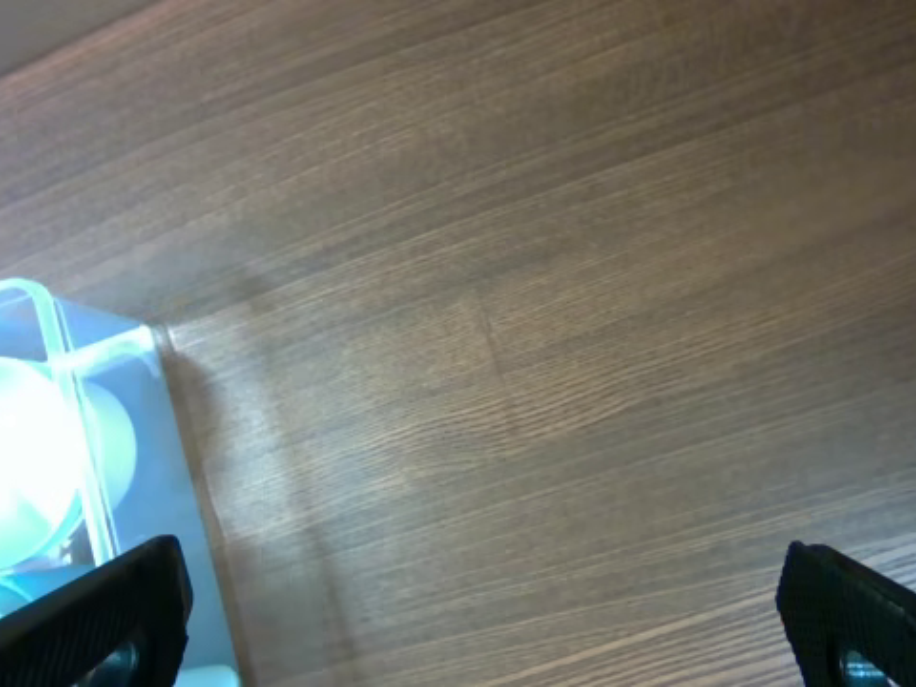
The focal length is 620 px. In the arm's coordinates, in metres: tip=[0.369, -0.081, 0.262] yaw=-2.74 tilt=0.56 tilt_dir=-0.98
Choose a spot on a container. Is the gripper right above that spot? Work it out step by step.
Container: at (44, 479)
Spot straight below the gripper: (556, 453)
Error right in the picture ≈ -0.324 m
Error up in the picture ≈ -0.022 m
Picture right, in the arm's axes = (cos(yaw), sin(yaw)) = (cos(-2.74), sin(-2.74)) = (-0.920, -0.391)
Picture up, in the arm's axes = (-sin(yaw), cos(yaw)) = (0.391, -0.920)
Move = error right * picture right + error up * picture up = -0.324 * (-0.920, -0.391) + (-0.022) * (0.391, -0.920) = (0.289, 0.147) m
New position = tip + move = (0.369, -0.081) + (0.289, 0.147) = (0.658, 0.066) m
Length of the move = sqrt(0.289^2 + 0.147^2) = 0.324 m
Lined up (within 0.02 m)? 0.324 >= 0.02, so no
